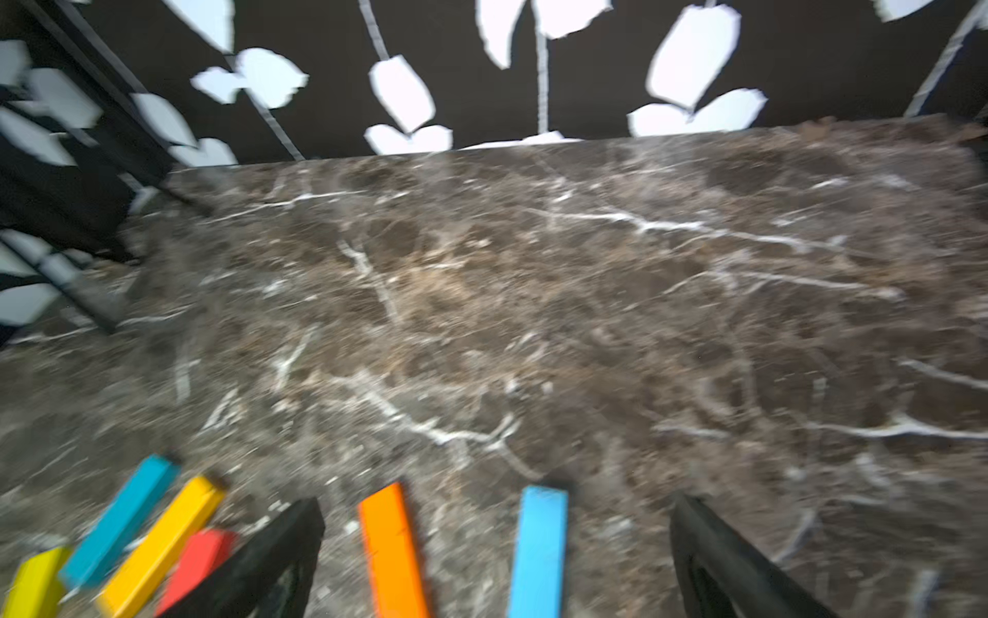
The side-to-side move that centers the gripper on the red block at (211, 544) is 22 centimetres to the left.
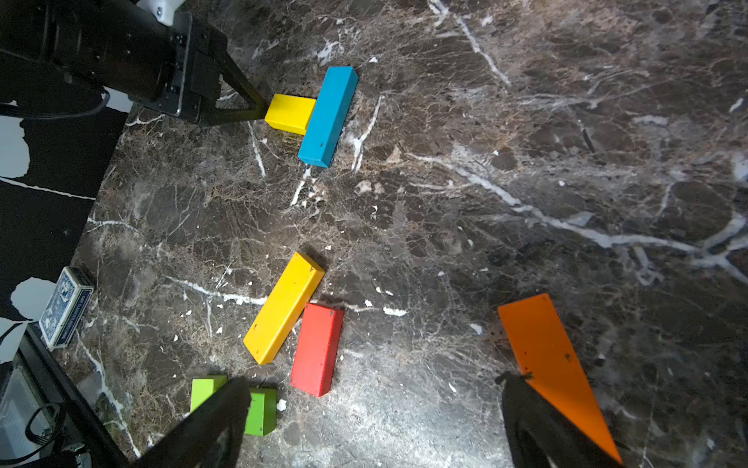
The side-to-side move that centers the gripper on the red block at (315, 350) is 4 centimetres to the left.
